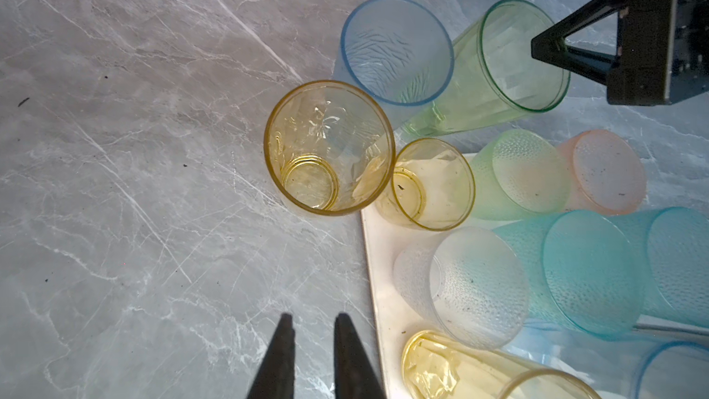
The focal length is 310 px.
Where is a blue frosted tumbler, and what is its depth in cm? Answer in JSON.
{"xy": [578, 259], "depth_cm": 21.9}
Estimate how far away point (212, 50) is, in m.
0.358
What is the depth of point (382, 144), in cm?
20.9
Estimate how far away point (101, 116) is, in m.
0.323
